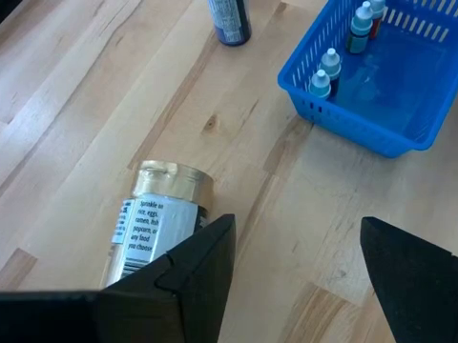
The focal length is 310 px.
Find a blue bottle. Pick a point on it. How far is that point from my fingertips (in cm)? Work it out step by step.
Where the fingertips would meet: at (299, 228), depth ≈ 11.0 cm
Blue bottle: at (226, 15), depth ≈ 26.9 cm
Ahead = object depth − fingertip depth = 26.9 − 11.0 = 15.9 cm
Right of the fingertips ≈ -4.9 cm
Down from the fingertips ≈ -15.8 cm
Distance = √(ahead² + right² + down²) = √(15.9² + (-4.9)² + (-15.8)²) = 22.9 cm
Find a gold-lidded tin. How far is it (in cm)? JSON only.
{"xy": [165, 210], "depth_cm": 19.3}
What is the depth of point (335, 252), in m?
0.233
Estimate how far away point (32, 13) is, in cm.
33.6
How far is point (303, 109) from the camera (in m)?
0.249
